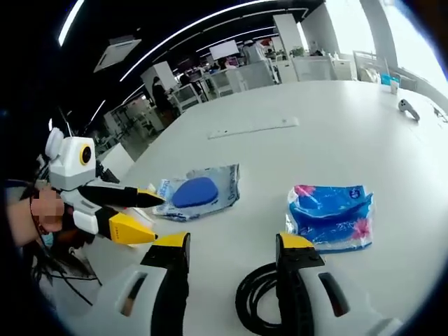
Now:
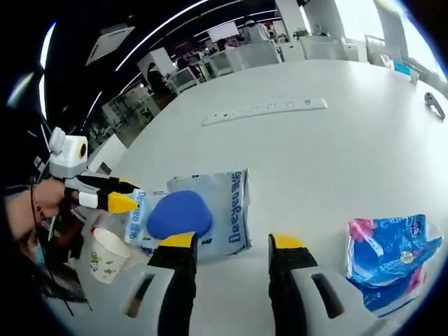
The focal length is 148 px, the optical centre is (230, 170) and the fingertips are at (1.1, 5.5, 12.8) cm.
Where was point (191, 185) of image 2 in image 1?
[204, 174]
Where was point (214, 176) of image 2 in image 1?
[219, 168]
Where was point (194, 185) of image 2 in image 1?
[206, 174]
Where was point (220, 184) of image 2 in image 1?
[223, 172]
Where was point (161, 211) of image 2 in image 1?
[182, 192]
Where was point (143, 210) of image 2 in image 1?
[167, 192]
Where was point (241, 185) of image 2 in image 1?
[235, 173]
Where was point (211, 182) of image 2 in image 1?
[217, 172]
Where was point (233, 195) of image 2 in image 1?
[231, 177]
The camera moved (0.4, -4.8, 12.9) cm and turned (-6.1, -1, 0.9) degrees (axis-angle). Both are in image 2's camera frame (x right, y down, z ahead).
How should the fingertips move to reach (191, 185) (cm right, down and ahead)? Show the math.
In image 1: (204, 174)
Lens distortion: small
With the camera's turn undone = (204, 174) rotated by (6.1, 1, -0.9) degrees = (207, 159)
Parallax in y = 159 - 185 = -26 px
Pixels from centre = 159 - 170 = -11 px
Depth = (focal length * move down - pixels from centre * move ahead) / parallax = (148 * (-4.8) - (-11) * 12.9) / (-26) = (-710.4 - (-141.9)) / (-26) = -568.5 / (-26) = 21.9 cm
Right of the camera ≈ -5.9 cm
Down from the camera ≈ 2.3 cm
Offset = (right, down, depth) - fingertips = (-5.9, 2.3, 21.9) - (1.1, 5.5, 12.8) = (-7.0, -3.2, 9.1) cm
Between the fingers? no
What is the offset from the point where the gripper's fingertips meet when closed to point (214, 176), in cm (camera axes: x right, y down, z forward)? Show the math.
In image 1: (219, 168)
Lens distortion: small
With the camera's turn undone = (219, 168) rotated by (6.1, 1, -0.9) degrees = (221, 152)
Parallax in y = 152 - 176 = -24 px
Pixels from centre = 152 - 170 = -18 px
Depth = (focal length * move down - pixels from centre * move ahead) / parallax = (148 * (-4.8) - (-18) * 12.9) / (-24) = (-710.4 - (-232.2)) / (-24) = -478.2 / (-24) = 19.9 cm
Right of the camera = (x - centre x) * depth / focal length = (214 - 230) * 19.9 / 148 = -2.2 cm
Down from the camera = (y - centre y) * depth / focal length = (176 - 170) * 19.9 / 148 = 0.8 cm
Offset = (right, down, depth) - fingertips = (-2.2, 0.8, 19.9) - (1.1, 5.5, 12.8) = (-3.3, -4.7, 7.1) cm
Between the fingers? no
